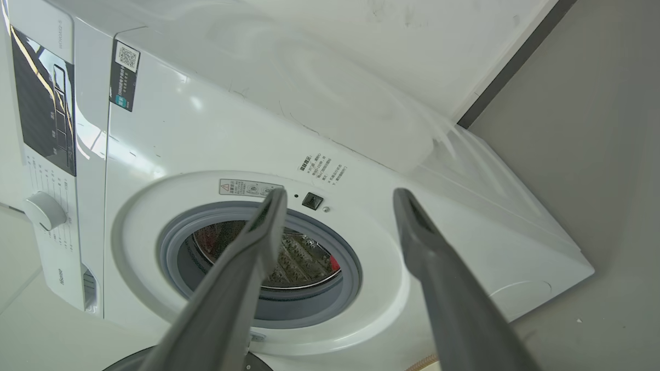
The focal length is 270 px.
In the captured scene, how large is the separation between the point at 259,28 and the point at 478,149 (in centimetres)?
57.2

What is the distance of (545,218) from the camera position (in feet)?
1.605

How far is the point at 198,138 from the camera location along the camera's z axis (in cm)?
29.1

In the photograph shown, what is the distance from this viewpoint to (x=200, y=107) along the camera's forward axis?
270mm

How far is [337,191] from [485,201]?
228 mm

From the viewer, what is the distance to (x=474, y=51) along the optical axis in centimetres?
75.7

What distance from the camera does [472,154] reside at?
22.88 inches

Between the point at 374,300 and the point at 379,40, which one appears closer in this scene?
the point at 374,300

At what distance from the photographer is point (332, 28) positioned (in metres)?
0.742

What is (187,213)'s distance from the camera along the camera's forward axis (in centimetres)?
38.2

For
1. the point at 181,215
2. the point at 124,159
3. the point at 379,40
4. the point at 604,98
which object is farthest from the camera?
the point at 379,40

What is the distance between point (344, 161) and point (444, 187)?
5.61 inches

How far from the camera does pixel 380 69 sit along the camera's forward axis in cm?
80.2

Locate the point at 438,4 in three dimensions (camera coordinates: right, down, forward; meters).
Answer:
(0.287, -0.482, 0.694)

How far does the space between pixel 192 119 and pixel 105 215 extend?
0.729 feet

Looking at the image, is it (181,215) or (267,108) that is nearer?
(267,108)

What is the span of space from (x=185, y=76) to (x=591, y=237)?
0.660 meters

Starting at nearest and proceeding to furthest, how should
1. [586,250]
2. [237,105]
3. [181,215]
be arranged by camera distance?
[237,105]
[181,215]
[586,250]

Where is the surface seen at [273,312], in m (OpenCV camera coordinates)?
(-0.120, 0.269, 0.577)

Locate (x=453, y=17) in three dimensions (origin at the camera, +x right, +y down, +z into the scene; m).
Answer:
(0.335, -0.457, 0.710)

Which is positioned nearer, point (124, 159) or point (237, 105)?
point (237, 105)

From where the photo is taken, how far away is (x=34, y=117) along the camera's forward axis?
11.86 inches

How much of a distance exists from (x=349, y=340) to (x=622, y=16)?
918 mm
